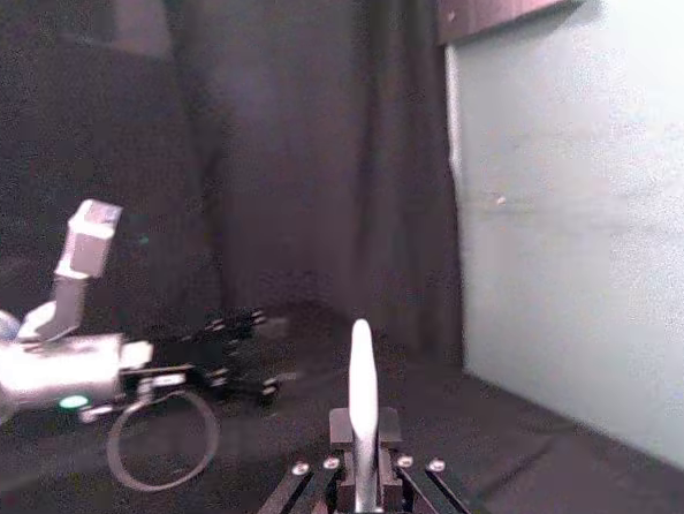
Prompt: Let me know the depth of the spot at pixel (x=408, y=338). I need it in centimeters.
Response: Approximately 97.2 cm.

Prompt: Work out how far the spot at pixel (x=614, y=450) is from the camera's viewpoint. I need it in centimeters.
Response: Approximately 40.9 cm.

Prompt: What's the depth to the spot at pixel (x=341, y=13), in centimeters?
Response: Approximately 81.7 cm.

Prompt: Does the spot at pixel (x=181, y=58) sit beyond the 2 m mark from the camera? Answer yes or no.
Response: No.

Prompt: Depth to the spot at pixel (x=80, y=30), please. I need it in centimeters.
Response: Approximately 68.1 cm.

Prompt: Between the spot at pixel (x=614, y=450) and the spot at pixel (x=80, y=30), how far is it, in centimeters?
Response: Approximately 87.5 cm.

